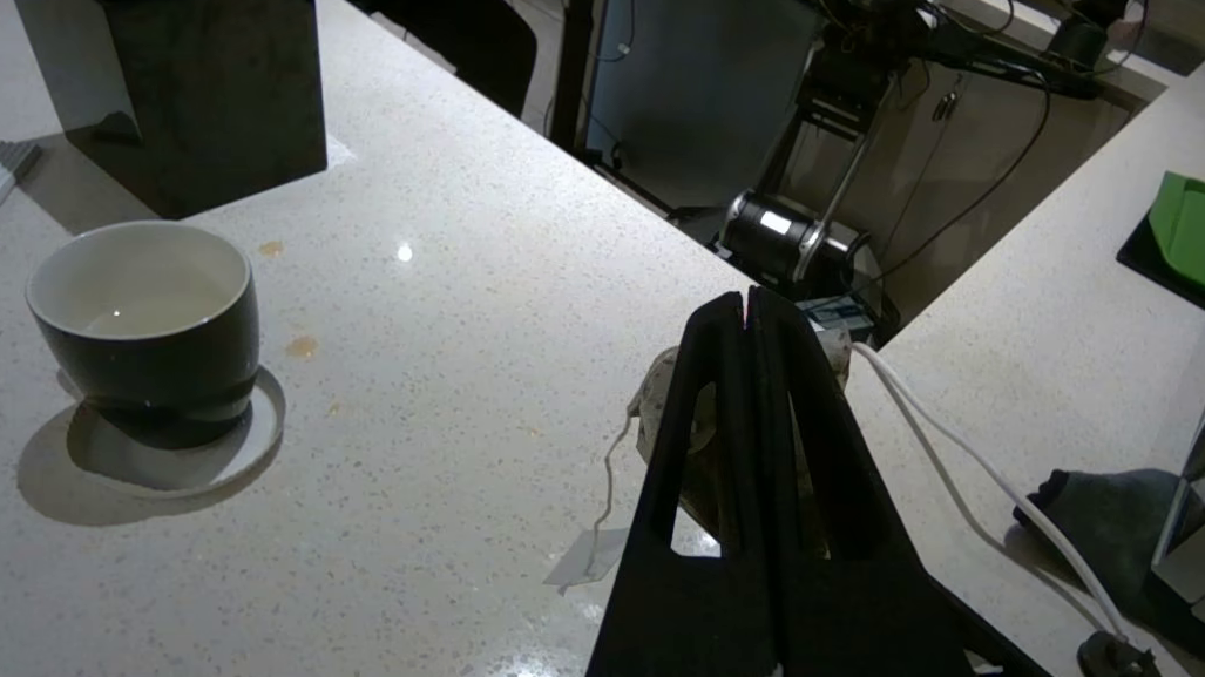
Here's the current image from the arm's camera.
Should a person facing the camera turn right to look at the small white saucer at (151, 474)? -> Yes.
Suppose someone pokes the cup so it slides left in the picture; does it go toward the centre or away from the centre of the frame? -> Away from the centre.
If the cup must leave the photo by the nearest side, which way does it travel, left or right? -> Left.
